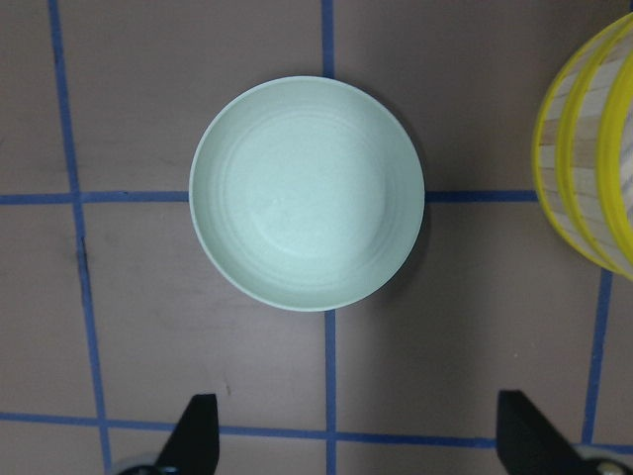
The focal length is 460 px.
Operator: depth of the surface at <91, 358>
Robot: 46.8 cm.
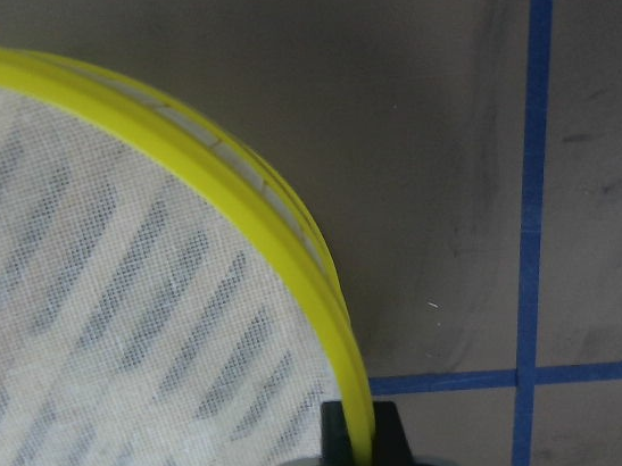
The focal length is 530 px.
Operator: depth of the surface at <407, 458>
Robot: 12.2 cm.
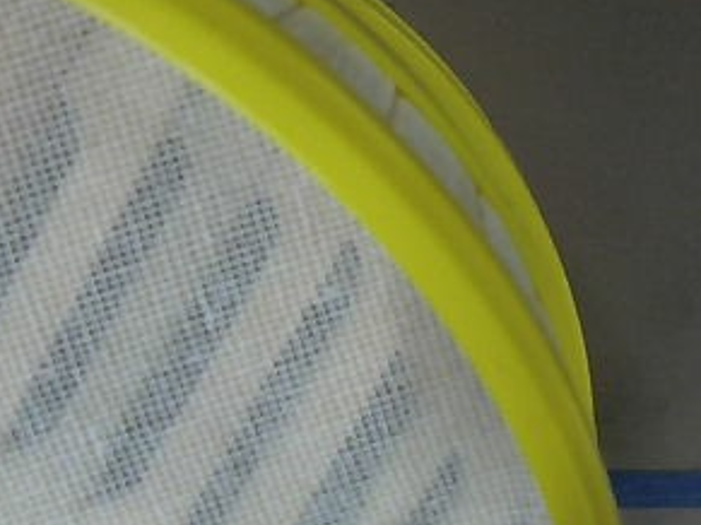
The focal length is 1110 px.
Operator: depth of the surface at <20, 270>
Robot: 16.8 cm.
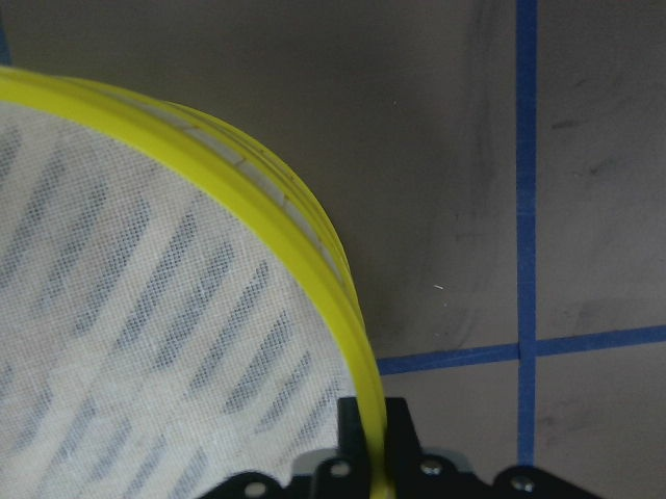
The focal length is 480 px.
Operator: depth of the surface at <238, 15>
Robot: 21.6 cm.
